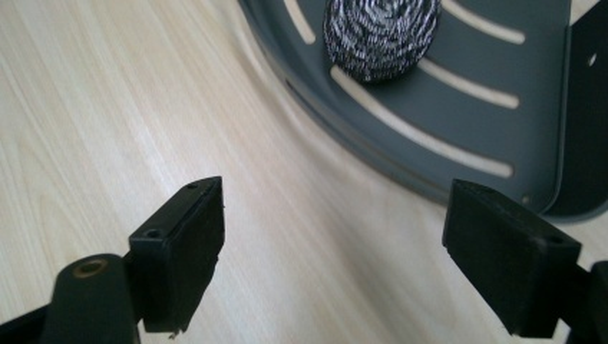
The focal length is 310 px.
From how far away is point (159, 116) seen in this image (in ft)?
0.645

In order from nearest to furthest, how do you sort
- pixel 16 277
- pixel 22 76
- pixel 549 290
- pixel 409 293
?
pixel 549 290
pixel 409 293
pixel 16 277
pixel 22 76

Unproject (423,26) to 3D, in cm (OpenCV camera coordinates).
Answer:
(5.9, -7.2, 15.3)

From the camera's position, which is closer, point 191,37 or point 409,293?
point 409,293

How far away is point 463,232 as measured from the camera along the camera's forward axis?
88 mm

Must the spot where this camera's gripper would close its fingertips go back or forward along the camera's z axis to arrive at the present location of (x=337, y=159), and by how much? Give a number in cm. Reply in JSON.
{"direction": "forward", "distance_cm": 6.9}

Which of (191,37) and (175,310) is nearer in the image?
(175,310)

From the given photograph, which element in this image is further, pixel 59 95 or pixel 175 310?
pixel 59 95

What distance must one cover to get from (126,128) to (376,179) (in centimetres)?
15.8

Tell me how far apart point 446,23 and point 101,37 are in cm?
22.5

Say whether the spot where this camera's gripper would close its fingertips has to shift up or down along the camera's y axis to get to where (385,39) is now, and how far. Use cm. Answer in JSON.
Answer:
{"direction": "up", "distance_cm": 7.2}

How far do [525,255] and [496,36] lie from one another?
0.167m

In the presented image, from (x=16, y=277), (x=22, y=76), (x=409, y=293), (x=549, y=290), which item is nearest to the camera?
(x=549, y=290)

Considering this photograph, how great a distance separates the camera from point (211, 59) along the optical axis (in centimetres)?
20.0

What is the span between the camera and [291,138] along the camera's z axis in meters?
0.186

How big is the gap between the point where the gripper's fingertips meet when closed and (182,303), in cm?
6.0

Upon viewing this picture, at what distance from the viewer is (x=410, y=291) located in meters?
0.166

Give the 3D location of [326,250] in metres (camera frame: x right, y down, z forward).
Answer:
(0.013, 0.044, 0.174)

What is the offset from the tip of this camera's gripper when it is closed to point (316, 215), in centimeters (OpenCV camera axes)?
(-0.2, 1.8, 6.5)

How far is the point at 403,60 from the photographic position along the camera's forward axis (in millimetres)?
158

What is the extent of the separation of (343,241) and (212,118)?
0.108 meters

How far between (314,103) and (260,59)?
0.049 m

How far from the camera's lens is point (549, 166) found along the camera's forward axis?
0.552ft

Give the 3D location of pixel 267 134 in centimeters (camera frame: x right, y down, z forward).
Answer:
(-2.2, -2.3, 18.8)

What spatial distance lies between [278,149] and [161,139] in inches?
2.94

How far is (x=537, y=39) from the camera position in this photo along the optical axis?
181mm

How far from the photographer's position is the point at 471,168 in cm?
17.3
